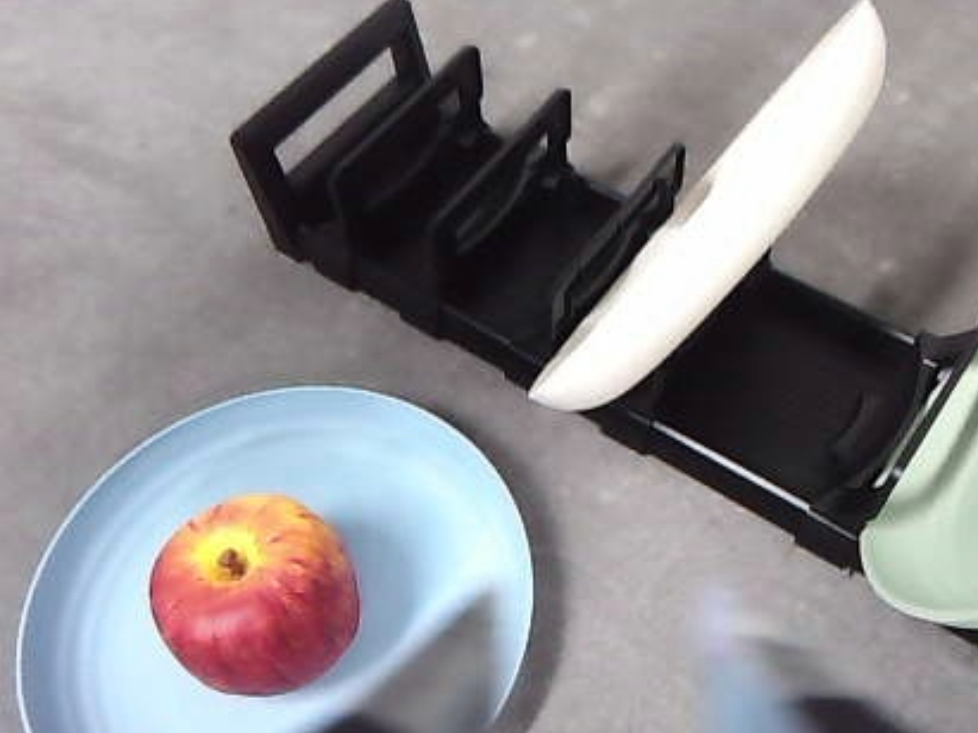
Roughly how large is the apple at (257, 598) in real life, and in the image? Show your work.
Real span: about 7.4 cm
Opposite edges: (212, 508), (301, 687)
Span in the image = sqrt((301 - 212)^2 + (687 - 508)^2) = 200 px
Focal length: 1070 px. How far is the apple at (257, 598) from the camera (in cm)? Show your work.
Distance from the camera = focal length * real span / span in the image = 1070 * 7.4 / 200 = 39.6 cm
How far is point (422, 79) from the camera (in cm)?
55.4
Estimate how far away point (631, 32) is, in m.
0.628
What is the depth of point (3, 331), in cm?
52.0
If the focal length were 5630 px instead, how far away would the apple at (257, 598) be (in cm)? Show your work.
Distance from the camera = focal length * real span / span in the image = 5630 * 7.4 / 200 = 208.3 cm
